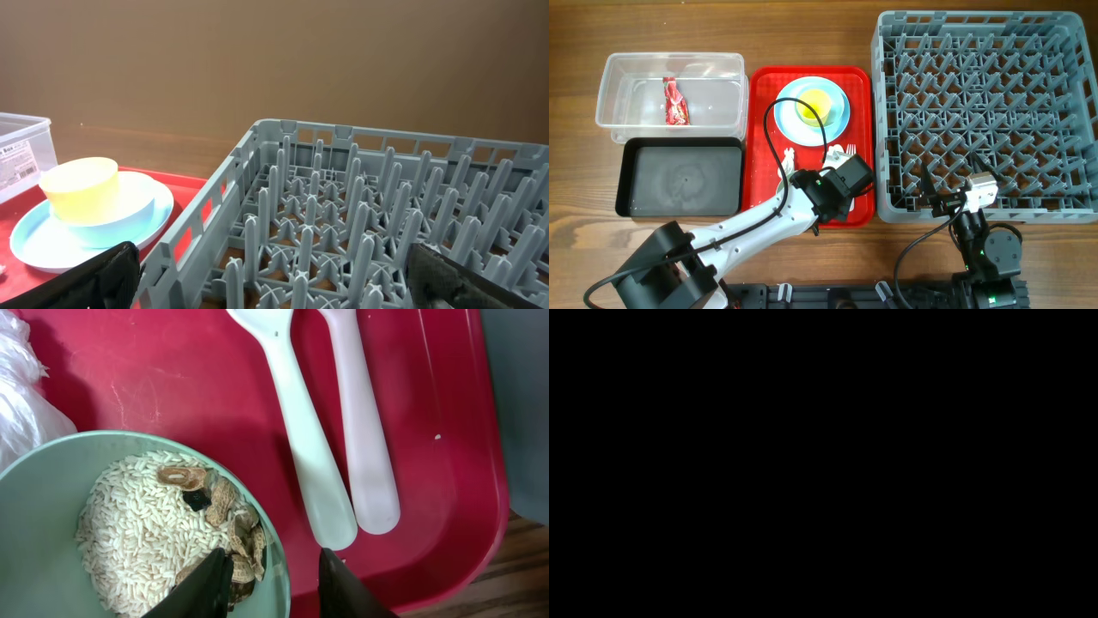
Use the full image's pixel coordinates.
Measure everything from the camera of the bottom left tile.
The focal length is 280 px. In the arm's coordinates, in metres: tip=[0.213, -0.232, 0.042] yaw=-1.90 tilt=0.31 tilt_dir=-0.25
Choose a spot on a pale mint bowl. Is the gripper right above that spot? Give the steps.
Pale mint bowl: at (52, 533)
Spot straight below the gripper: (276, 515)
Gap right in the image ≈ -0.102 m
Gap up in the image ≈ -0.003 m
Image right, in the arm's axes = (cos(yaw), sin(yaw)) = (cos(-1.90), sin(-1.90)) = (-0.323, -0.946)
Image up, in the arm's axes = (-sin(yaw), cos(yaw)) = (0.946, -0.323)
Move = gap right × image right + gap up × image up = -0.102 × (-0.323, -0.946) + (-0.003) × (0.946, -0.323) = (0.030, 0.097) m
Target = tip + move = (0.213, -0.232) + (0.030, 0.097) = (0.243, -0.135) m
Length of the move = √(0.030² + 0.097²) = 0.102 m
Lined up (within 0.02 m)? 0.102 ≥ 0.02, so no
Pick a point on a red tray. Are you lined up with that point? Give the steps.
Red tray: at (173, 378)
Spot straight below the gripper: (276, 515)
Gap right in the image ≈ -0.050 m
Gap up in the image ≈ 0.069 m
Image right, in the arm's axes = (cos(yaw), sin(yaw)) = (cos(-1.90), sin(-1.90)) = (-0.323, -0.946)
Image up, in the arm's axes = (-sin(yaw), cos(yaw)) = (0.946, -0.323)
Move = gap right × image right + gap up × image up = -0.050 × (-0.323, -0.946) + 0.069 × (0.946, -0.323) = (0.081, 0.025) m
Target = tip + move = (0.213, -0.232) + (0.081, 0.025) = (0.294, -0.207) m
Length of the move = √(0.081² + 0.025²) = 0.085 m
Lined up (within 0.02 m)? 0.085 ≥ 0.02, so no
